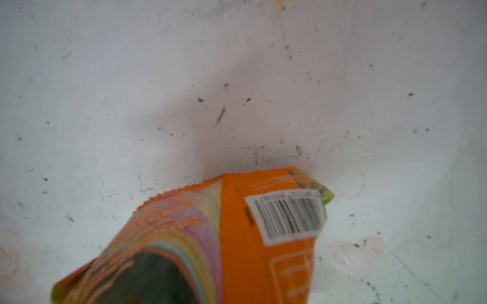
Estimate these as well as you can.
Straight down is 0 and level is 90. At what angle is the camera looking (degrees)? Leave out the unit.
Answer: 12
